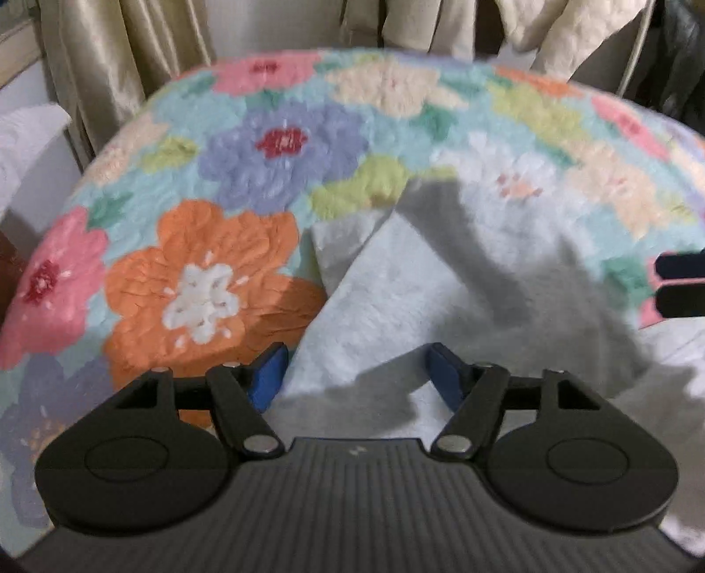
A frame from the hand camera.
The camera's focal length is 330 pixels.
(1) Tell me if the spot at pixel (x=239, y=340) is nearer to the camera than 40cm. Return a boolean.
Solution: True
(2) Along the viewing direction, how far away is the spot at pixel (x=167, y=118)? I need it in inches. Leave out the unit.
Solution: 12.2
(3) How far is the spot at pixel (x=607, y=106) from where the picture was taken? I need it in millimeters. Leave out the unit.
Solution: 383
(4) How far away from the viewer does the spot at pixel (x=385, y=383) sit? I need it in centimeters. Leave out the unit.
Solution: 15.9
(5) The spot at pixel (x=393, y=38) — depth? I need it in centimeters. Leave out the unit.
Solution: 59.9
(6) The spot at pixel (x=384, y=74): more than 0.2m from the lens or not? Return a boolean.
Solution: True
